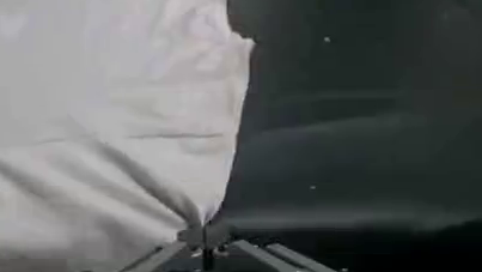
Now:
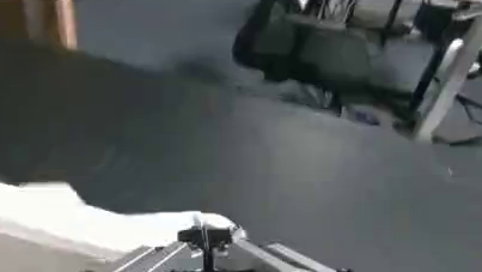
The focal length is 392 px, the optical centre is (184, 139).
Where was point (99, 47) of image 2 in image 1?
out of view
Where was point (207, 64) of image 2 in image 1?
out of view
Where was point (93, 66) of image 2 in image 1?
out of view
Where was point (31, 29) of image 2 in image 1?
out of view
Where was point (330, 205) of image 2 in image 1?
out of view
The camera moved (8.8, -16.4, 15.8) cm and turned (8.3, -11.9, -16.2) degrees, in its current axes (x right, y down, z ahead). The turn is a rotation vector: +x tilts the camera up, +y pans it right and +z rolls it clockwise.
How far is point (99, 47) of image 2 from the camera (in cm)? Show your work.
Match in image 1: out of view, so can't triangulate
Depth by eye ≈ 258.7 cm
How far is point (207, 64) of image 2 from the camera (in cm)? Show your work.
Match in image 1: out of view, so can't triangulate
Depth by eye ≈ 257.6 cm
